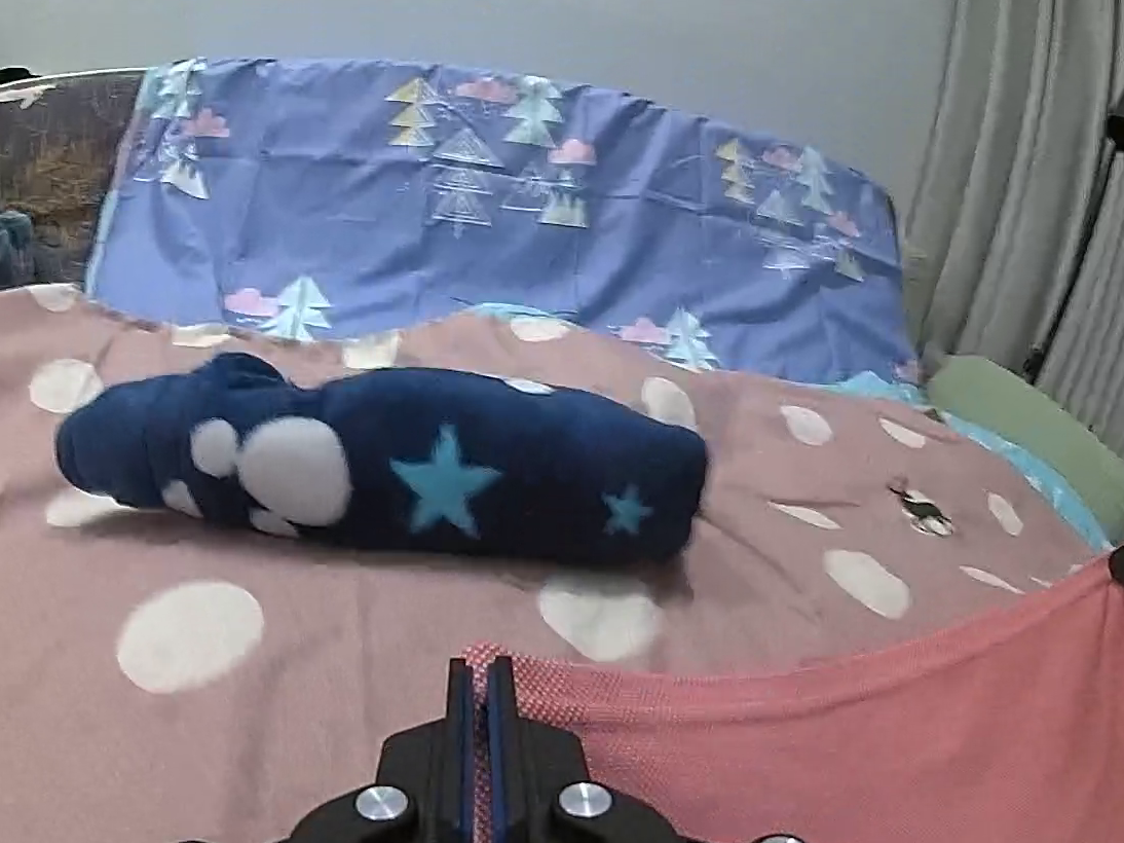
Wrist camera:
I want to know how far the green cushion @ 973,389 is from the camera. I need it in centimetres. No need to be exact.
From the viewpoint of this photo, the green cushion @ 973,389 is 98 cm away.

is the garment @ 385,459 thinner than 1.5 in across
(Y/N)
N

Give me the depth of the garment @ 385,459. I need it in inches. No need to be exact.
Measured from the camera, the garment @ 385,459 is 12 in away.

